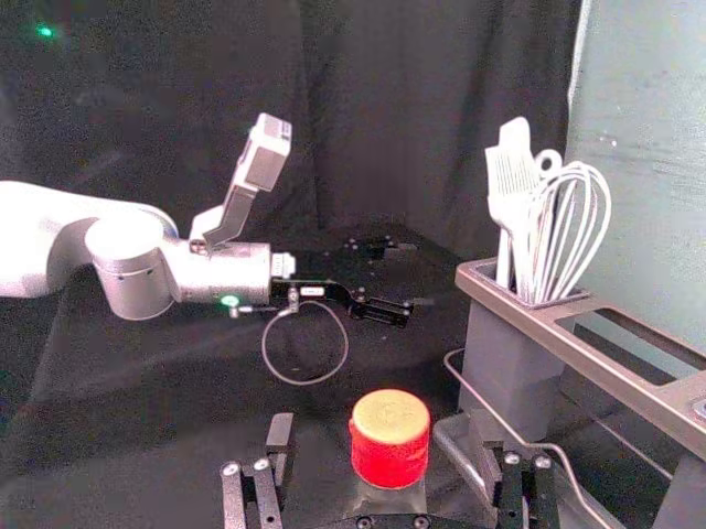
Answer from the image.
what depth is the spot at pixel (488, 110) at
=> The spot at pixel (488, 110) sits 32.8 inches from the camera.
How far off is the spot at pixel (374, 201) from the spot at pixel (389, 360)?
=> distance from the spot at pixel (389, 360) to the spot at pixel (374, 201) is roughly 18.6 inches
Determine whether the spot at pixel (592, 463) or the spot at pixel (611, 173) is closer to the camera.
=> Out of the spot at pixel (592, 463) and the spot at pixel (611, 173), closest to the camera is the spot at pixel (592, 463).
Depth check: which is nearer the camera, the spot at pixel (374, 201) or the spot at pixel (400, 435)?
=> Between the spot at pixel (374, 201) and the spot at pixel (400, 435), the one closer to the camera is the spot at pixel (400, 435).
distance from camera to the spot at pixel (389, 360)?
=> Seen from the camera, the spot at pixel (389, 360) lies at a depth of 18.7 inches.
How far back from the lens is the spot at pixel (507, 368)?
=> In this image, the depth of the spot at pixel (507, 368) is roughly 11.3 inches.
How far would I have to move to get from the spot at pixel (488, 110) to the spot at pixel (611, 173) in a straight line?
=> The spot at pixel (488, 110) and the spot at pixel (611, 173) are 9.9 inches apart.
